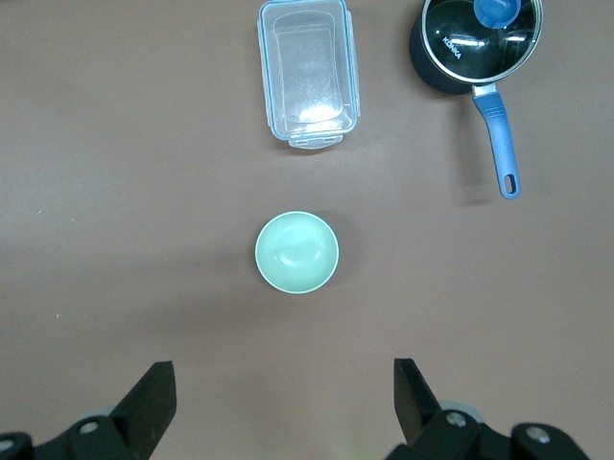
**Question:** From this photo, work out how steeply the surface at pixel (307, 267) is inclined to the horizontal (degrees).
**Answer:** 15 degrees

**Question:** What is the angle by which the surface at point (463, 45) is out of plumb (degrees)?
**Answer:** 84 degrees

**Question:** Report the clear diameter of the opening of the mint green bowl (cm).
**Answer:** 12.6 cm

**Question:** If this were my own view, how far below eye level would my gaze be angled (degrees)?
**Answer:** 84 degrees

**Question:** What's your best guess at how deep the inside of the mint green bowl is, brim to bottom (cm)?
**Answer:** 2.1 cm

